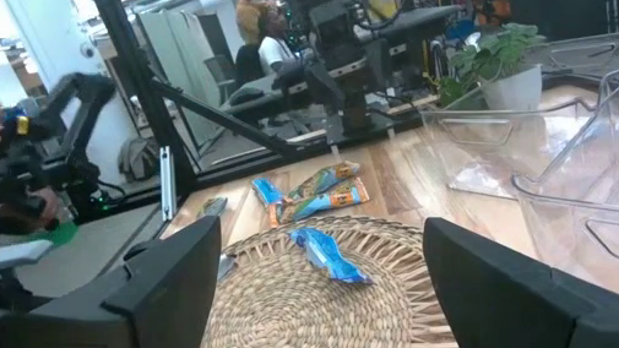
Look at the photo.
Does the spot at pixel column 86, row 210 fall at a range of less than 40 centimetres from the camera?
nope
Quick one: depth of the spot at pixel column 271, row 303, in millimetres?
It's about 393 millimetres away.
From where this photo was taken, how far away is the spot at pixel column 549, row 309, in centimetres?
About 6.6 centimetres from the camera.
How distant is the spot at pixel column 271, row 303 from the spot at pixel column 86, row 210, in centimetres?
Somewhere around 62.2 centimetres.
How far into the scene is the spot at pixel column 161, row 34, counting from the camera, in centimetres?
The camera is 476.9 centimetres from the spot at pixel column 161, row 34.
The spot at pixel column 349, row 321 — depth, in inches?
About 13.4 inches.
